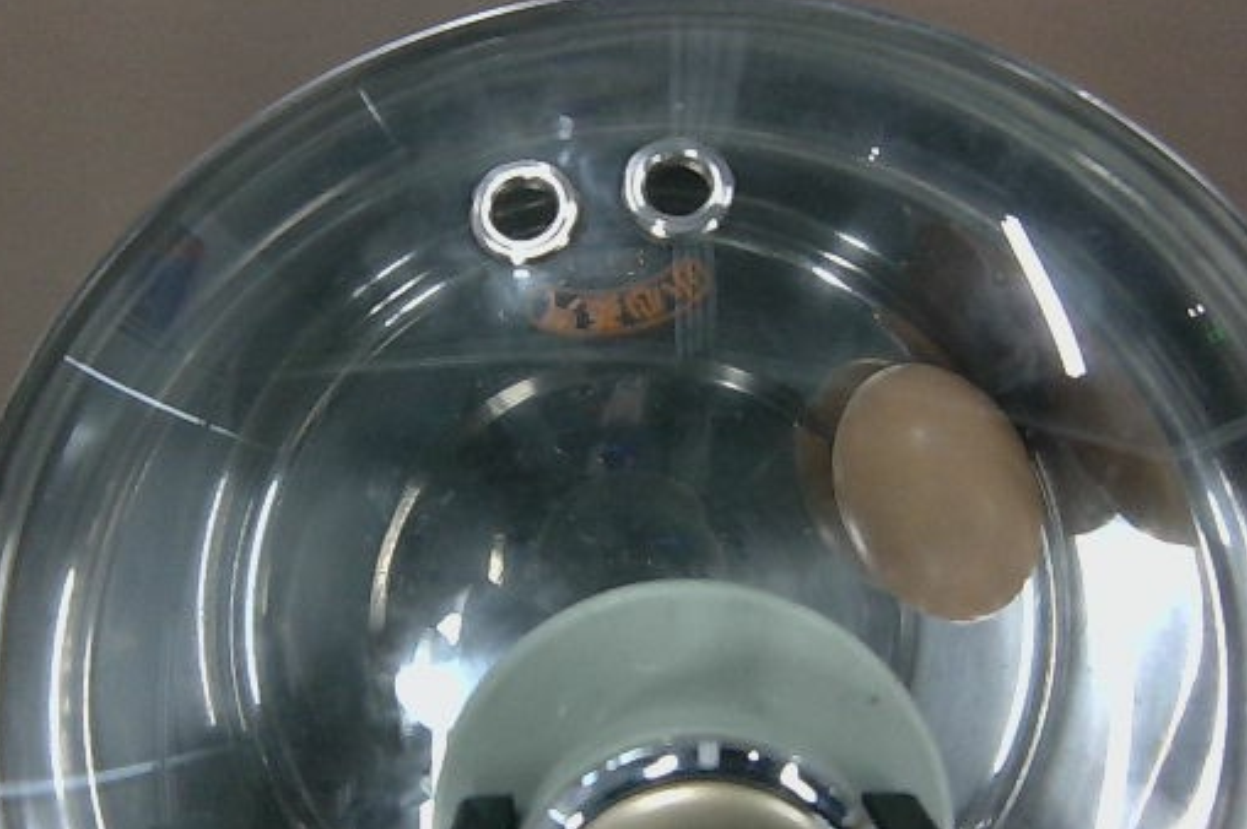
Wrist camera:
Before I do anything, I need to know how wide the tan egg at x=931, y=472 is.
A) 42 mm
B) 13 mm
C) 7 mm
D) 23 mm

A

